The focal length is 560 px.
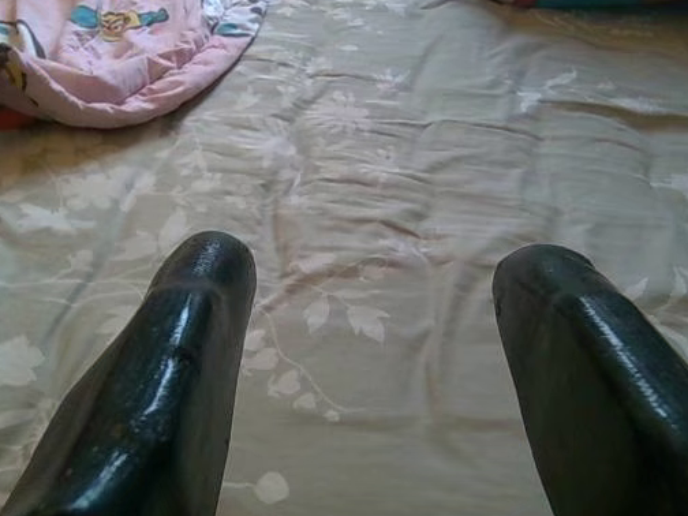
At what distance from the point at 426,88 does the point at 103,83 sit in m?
0.39

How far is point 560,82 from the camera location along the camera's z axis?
741 mm

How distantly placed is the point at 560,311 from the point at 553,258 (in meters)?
0.01

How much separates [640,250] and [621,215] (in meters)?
0.05

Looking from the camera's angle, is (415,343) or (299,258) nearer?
(415,343)

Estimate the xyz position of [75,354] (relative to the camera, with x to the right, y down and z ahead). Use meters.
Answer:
(-0.198, 0.071, 0.400)

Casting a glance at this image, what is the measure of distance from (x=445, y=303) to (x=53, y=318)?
0.31 m

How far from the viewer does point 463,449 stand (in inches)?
15.22

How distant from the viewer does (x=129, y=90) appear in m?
0.57

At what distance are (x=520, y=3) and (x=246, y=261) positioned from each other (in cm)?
91.1

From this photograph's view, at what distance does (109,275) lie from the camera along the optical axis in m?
0.45

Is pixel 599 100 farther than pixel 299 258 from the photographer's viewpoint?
Yes

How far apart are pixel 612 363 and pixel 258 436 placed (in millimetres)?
341

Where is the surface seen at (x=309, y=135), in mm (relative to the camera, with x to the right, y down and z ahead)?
(-40, -137, 608)

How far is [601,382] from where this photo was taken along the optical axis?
0.07 meters

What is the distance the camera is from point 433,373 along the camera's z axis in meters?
0.42

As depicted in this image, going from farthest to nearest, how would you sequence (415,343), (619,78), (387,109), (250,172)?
(619,78)
(387,109)
(250,172)
(415,343)

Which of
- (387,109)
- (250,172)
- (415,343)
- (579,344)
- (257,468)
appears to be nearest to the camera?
(579,344)

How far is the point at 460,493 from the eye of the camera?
1.206ft

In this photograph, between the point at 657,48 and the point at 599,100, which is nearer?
the point at 599,100

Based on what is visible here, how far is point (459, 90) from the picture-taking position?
0.70 meters

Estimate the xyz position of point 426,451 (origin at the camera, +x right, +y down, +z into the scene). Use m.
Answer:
(0.057, 0.134, 0.384)

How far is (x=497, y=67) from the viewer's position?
75.0 centimetres
